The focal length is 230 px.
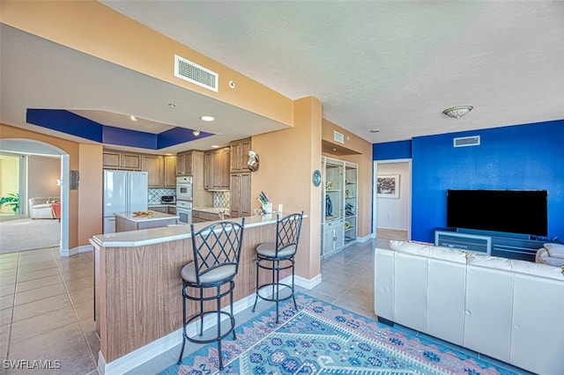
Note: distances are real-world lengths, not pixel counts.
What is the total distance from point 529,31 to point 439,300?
2.33 metres

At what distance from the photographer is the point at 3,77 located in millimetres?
1865

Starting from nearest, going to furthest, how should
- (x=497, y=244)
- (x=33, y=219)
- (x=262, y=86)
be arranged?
(x=262, y=86), (x=497, y=244), (x=33, y=219)

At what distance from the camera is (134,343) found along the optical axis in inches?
71.9

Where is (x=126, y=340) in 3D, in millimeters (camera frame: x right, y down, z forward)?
(-1232, 1211, 1790)

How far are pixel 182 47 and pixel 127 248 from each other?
1.78m

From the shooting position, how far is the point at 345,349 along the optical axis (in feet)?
6.61

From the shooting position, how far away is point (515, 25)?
174 centimetres

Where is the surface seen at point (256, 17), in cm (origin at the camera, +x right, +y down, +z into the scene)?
(-19, -127, 168)

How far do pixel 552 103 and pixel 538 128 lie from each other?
1.27 metres

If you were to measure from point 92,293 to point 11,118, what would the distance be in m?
2.60

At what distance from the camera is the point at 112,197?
5.20 m

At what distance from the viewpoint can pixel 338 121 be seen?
4383 millimetres

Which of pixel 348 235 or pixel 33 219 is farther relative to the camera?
pixel 33 219

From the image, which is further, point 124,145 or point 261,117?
point 124,145

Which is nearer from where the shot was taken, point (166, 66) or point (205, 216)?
point (166, 66)

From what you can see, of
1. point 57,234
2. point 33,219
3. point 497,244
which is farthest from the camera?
point 33,219

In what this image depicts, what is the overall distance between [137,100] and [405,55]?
8.89 feet

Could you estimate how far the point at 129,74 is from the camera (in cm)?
178

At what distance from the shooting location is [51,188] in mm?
9539

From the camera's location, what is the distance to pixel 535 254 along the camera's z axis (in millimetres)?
3943

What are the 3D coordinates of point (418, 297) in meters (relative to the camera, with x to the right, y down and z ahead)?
(1.28, 1.04, 2.12)

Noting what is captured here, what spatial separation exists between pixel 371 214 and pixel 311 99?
14.3ft
